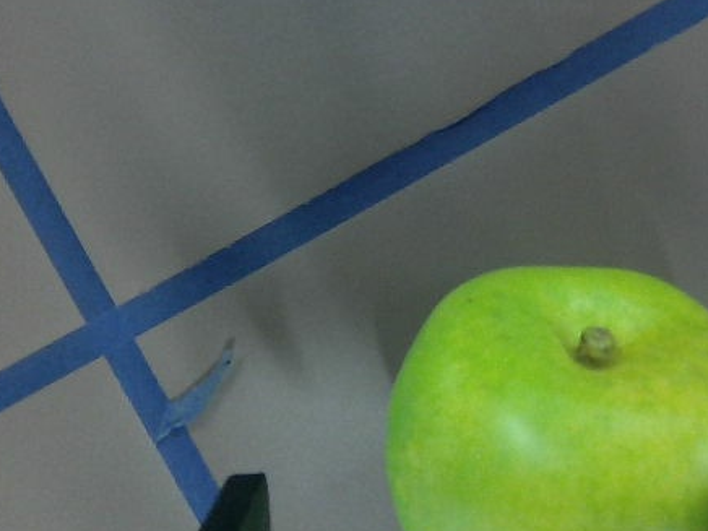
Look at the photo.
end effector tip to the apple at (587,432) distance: 1.1 in.
